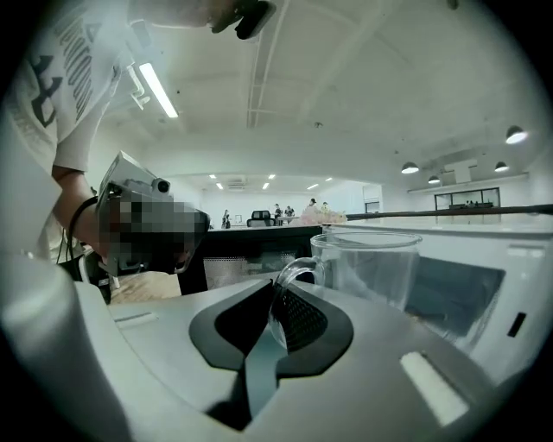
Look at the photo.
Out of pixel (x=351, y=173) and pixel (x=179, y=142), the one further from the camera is pixel (x=351, y=173).
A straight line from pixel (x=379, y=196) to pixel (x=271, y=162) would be 14.8 ft long.
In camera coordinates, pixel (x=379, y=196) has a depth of 14.7 ft.
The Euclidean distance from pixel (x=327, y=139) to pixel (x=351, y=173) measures 4.3 ft.
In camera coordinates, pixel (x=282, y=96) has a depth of 7.2 ft.
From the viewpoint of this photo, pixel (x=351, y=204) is 17.9 ft away.
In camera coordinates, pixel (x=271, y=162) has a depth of 10.6 ft.
